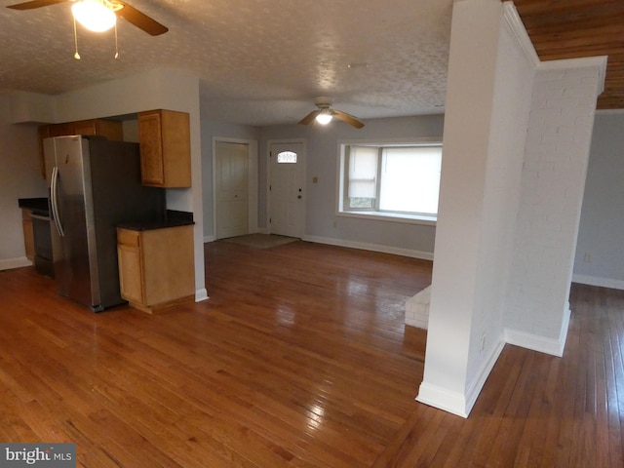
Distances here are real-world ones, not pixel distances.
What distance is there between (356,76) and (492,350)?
2766mm

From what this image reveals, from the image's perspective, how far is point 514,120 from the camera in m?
2.51

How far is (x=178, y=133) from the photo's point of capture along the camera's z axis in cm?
366

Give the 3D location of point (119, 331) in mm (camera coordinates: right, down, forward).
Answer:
(-1733, 873, 3289)

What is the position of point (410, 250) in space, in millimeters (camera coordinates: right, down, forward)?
(1725, 280, 6371)

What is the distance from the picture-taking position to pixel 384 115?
6.08m

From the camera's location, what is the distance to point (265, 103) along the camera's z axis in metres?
5.14

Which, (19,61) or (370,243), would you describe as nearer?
(19,61)

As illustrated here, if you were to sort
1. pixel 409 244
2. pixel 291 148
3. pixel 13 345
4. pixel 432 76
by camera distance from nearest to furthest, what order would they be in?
pixel 13 345
pixel 432 76
pixel 409 244
pixel 291 148

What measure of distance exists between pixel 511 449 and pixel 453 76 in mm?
2049

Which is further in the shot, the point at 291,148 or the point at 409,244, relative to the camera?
the point at 291,148

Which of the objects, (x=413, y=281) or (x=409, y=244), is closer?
(x=413, y=281)

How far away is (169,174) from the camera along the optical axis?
3.63 m

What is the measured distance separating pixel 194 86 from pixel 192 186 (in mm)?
1018

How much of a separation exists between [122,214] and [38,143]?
270cm

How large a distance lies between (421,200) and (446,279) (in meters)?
4.68

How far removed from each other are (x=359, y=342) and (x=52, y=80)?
4.30m

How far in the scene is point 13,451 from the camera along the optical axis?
1856 millimetres

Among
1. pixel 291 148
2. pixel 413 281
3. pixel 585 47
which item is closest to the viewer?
pixel 585 47

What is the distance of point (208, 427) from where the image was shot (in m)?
2.07

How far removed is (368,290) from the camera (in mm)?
4555

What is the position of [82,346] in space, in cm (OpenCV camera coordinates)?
(-187, 92, 297)

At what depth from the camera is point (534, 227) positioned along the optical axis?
3.04m
